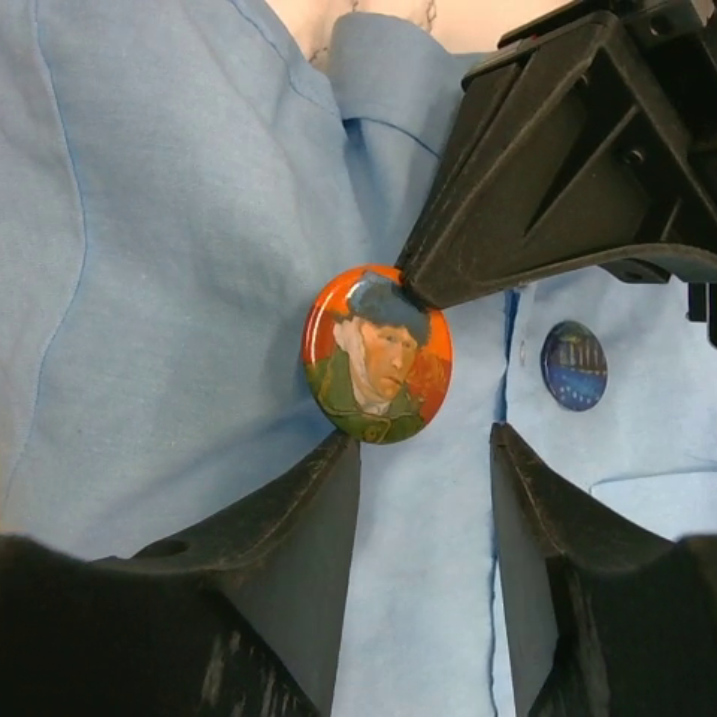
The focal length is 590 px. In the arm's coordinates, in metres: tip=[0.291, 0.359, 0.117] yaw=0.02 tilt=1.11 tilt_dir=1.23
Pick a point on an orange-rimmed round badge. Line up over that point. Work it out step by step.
Orange-rimmed round badge: at (375, 351)
Going straight down, the gripper lands at: (423, 439)
Offset right in the image: about -0.016 m
Offset up in the image: about 0.021 m
Image right, in the arm's axes = (cos(yaw), sin(yaw)) = (cos(0.02), sin(0.02)) = (1.000, 0.020)
Image up, in the arm's axes = (-sin(yaw), cos(yaw)) = (-0.020, 1.000)
Move = offset right * image right + offset up * image up = -0.016 * (1.000, 0.020) + 0.021 * (-0.020, 1.000) = (-0.016, 0.021) m
Target = tip + move = (0.291, 0.359) + (-0.016, 0.021) = (0.275, 0.380) m
Length of the move = sqrt((-0.016)^2 + 0.021^2) = 0.026 m
Already lined up (within 0.02 m)? 0.026 >= 0.02, so no
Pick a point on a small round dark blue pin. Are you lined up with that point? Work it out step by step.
Small round dark blue pin: at (574, 369)
Going straight down, the gripper lands at: (423, 439)
Offset right in the image: about 0.132 m
Offset up in the image: about 0.032 m
Image right, in the arm's axes = (cos(yaw), sin(yaw)) = (cos(0.02), sin(0.02)) = (1.000, 0.020)
Image up, in the arm's axes = (-sin(yaw), cos(yaw)) = (-0.020, 1.000)
Move = offset right * image right + offset up * image up = 0.132 * (1.000, 0.020) + 0.032 * (-0.020, 1.000) = (0.131, 0.035) m
Target = tip + move = (0.291, 0.359) + (0.131, 0.035) = (0.422, 0.394) m
Length of the move = sqrt(0.131^2 + 0.035^2) = 0.136 m
Lined up (within 0.02 m)? 0.136 >= 0.02, so no
